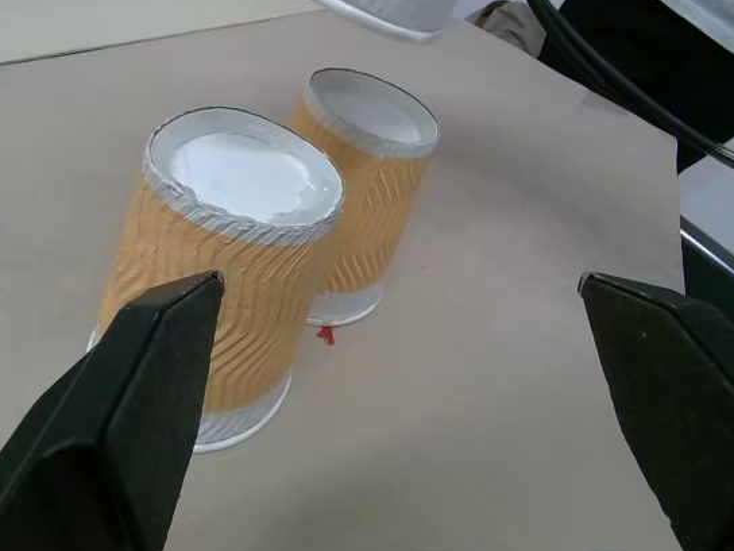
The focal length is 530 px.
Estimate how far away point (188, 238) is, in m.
0.131
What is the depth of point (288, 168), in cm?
15.4
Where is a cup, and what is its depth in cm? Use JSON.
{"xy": [238, 197], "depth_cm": 13.4}
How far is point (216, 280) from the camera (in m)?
0.099
